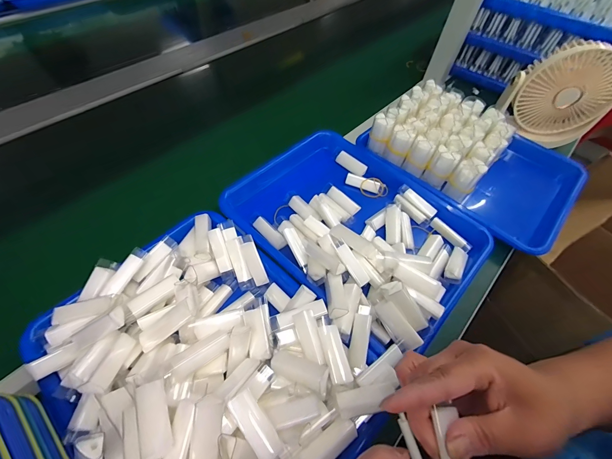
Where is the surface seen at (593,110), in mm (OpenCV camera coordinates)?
(507, -209, 512)

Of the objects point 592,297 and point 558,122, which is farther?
point 592,297

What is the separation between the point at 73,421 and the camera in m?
0.258

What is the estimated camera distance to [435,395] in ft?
0.594

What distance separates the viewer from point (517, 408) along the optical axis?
0.185 m

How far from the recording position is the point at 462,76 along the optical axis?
67.6cm

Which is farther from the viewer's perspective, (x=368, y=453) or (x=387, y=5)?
(x=387, y=5)

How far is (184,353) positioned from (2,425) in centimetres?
12.6

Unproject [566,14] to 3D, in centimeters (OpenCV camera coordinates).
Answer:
(46.8, -38.5, 52.1)

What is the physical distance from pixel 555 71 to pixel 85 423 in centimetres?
76.5

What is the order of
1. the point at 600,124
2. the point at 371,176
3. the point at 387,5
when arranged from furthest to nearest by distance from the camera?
the point at 387,5
the point at 600,124
the point at 371,176

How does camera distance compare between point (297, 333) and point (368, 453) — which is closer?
point (368, 453)

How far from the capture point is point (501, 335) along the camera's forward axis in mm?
653

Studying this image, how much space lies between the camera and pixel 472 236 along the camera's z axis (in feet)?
1.378

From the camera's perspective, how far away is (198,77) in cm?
153.7

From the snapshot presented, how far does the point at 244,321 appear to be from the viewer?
32.1 cm

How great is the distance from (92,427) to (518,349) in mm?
744

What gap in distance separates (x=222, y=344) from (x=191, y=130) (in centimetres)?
151.2

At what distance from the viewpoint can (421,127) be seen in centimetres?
46.4

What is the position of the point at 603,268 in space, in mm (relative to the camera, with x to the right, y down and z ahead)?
(801, 106, 783)

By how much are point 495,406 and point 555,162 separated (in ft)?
1.667

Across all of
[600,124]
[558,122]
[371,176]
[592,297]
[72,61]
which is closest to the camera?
[371,176]

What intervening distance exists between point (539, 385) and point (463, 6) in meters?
0.641
